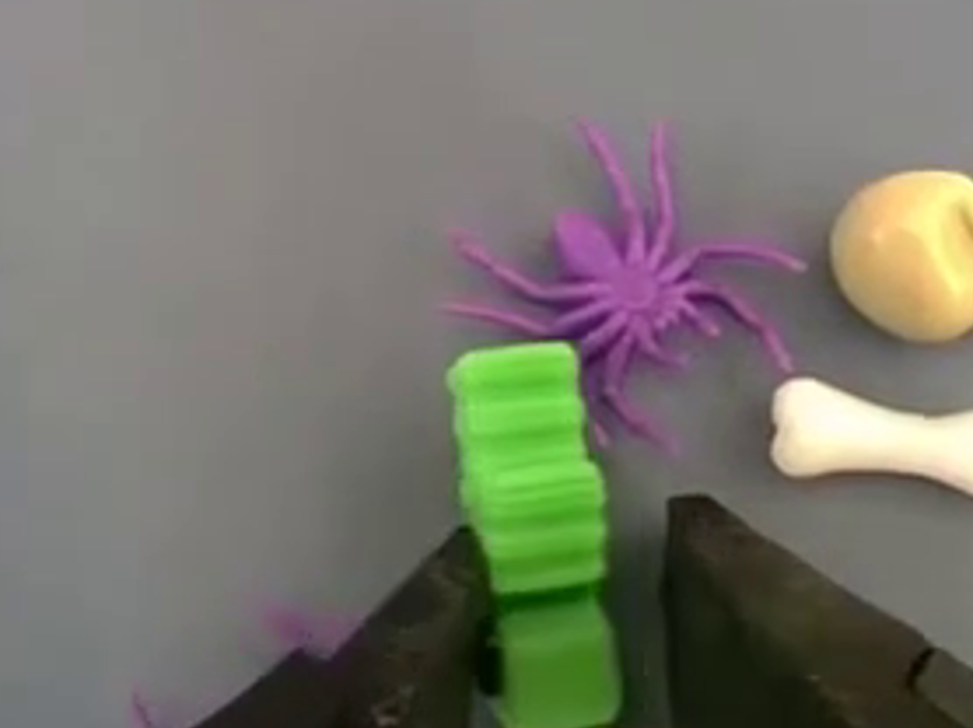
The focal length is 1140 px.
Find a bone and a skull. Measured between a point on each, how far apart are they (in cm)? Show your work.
Bone: at (967, 453), depth ≈ 10.5 cm
Skull: at (946, 243), depth ≈ 10.4 cm
Offset across the image ≈ 2.0 cm
Depth offset = 10.5 - 10.4 = 0.1 cm
Straight-line distance = √(offset across the image² + depth offset²) = √(2.0² + 0.1²) = 2.0 cm
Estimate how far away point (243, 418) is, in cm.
11.6
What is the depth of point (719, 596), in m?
0.085
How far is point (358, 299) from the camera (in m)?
0.118
